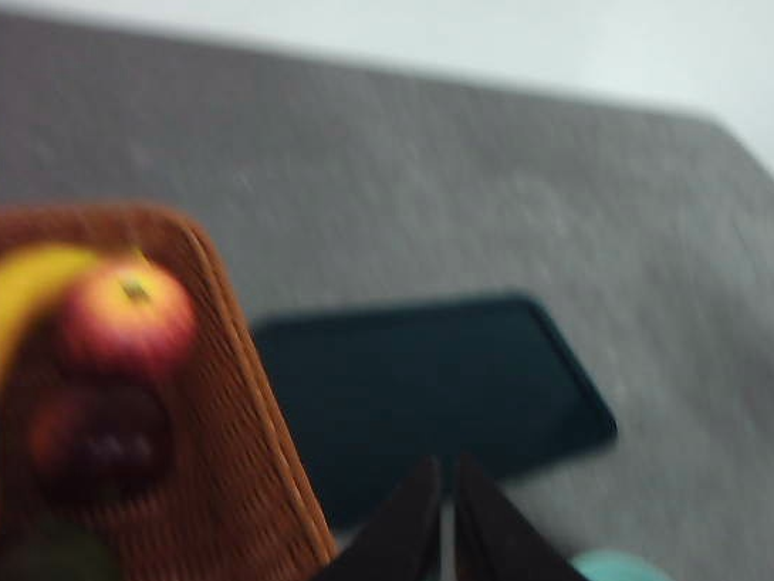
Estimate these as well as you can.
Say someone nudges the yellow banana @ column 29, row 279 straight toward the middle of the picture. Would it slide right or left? right
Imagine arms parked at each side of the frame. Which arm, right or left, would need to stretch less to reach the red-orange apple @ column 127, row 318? left
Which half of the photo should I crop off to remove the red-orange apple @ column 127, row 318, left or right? left
